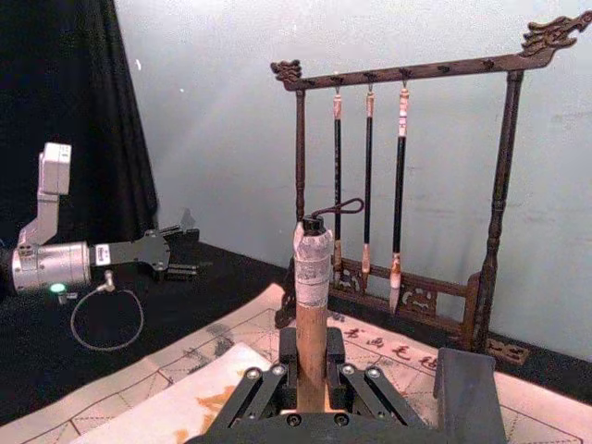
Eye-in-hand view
Query: If I'm looking through this camera, how far away is the spot at [483, 85] in mm? Answer in JSON.
Result: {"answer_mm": 446}
Query: need distance the spot at [508, 210] to the spot at [350, 280]
Use mm. Answer in JSON.
Result: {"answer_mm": 221}
Query: In this picture, how far from the camera is the spot at [508, 210] in mm? Answer in JSON.
Result: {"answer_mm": 461}
